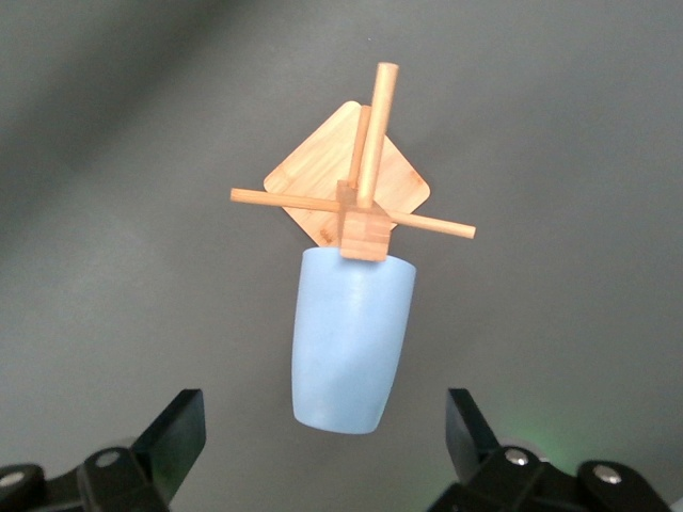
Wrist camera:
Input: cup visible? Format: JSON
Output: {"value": true}
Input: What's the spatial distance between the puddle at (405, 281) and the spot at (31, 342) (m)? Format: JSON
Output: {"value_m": null}
